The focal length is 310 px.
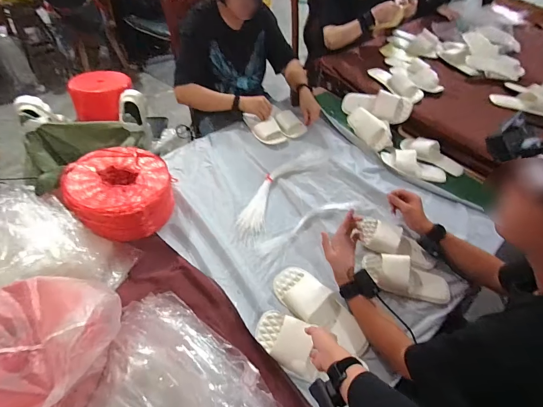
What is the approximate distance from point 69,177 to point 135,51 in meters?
1.774

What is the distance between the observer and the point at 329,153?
109.6 centimetres

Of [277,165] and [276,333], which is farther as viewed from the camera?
[277,165]

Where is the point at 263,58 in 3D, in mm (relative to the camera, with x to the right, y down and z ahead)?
(-35, -609, 1310)

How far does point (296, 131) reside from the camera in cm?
114.0

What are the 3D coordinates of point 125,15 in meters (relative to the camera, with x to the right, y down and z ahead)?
(-0.974, -1.259, 2.087)

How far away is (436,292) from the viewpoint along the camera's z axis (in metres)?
0.822

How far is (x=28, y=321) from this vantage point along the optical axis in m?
0.591

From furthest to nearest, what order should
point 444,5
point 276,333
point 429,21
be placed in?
point 444,5, point 429,21, point 276,333

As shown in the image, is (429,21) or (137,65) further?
(137,65)

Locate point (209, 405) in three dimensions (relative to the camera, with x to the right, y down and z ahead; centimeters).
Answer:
(-12.0, 38.9, 60.1)

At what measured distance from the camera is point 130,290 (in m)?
0.751

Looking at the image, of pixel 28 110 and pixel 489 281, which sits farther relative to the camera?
pixel 28 110

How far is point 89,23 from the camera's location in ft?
6.335

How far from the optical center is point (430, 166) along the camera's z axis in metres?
1.074

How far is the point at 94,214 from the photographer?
771mm

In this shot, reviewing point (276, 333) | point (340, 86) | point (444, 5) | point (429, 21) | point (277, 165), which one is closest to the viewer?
point (276, 333)

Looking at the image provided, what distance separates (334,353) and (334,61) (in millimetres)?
1154

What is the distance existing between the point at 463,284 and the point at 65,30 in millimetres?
2436

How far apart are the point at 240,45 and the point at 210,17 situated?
0.145 metres

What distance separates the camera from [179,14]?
3.797 feet

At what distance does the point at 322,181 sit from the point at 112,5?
1.973 m
